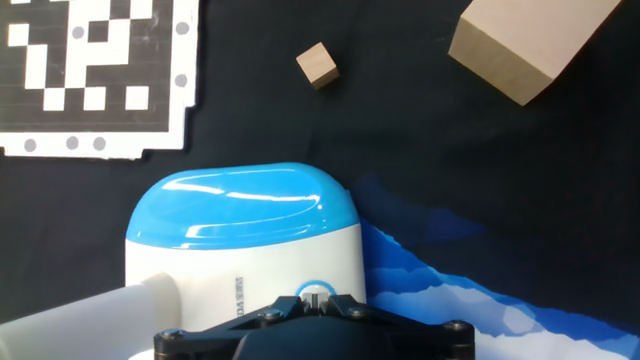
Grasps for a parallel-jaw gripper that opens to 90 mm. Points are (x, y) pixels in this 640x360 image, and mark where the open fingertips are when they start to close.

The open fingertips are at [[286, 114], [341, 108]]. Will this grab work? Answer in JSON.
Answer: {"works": false, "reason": "misses"}

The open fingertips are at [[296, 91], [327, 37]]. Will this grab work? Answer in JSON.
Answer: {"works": true}

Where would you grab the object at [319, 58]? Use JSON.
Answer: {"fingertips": [[294, 86], [345, 51]]}

